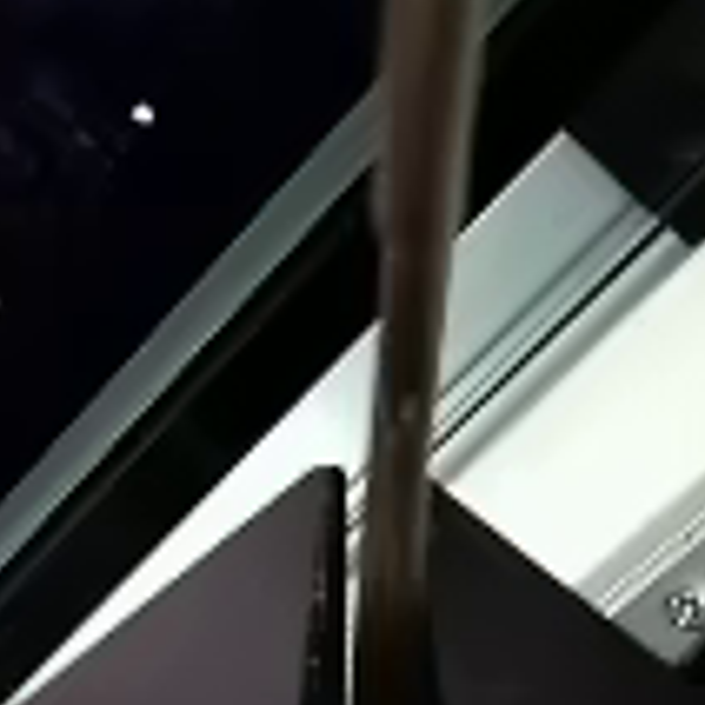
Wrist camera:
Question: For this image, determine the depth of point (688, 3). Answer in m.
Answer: About 0.328 meters from the camera.

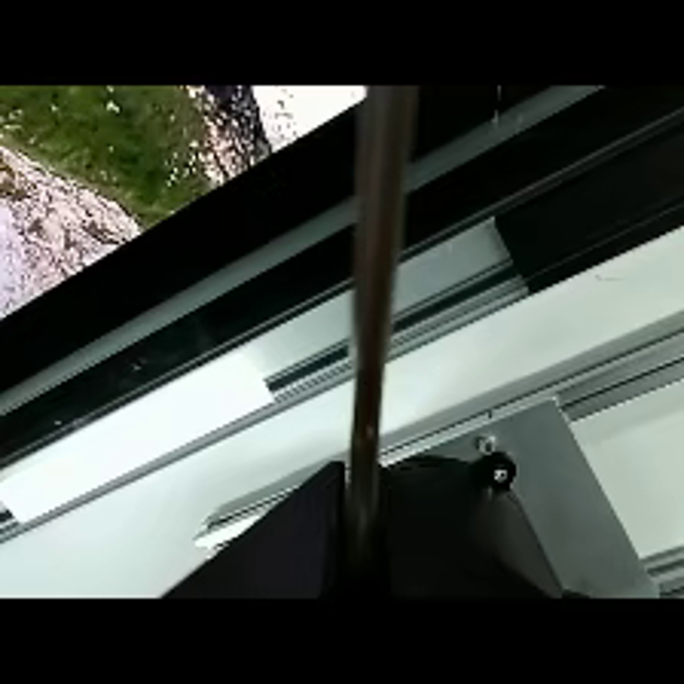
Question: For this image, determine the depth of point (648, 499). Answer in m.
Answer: About 0.379 meters from the camera.

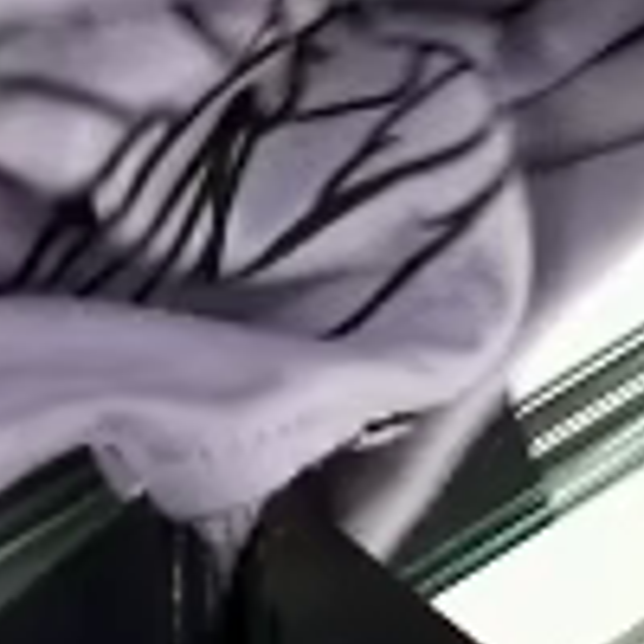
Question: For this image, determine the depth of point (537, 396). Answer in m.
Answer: About 0.294 meters from the camera.

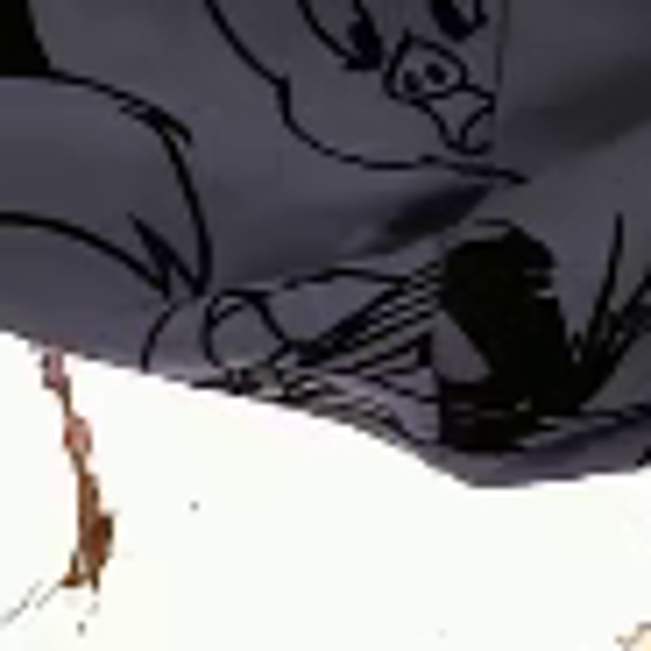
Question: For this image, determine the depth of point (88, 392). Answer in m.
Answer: About 0.393 meters from the camera.

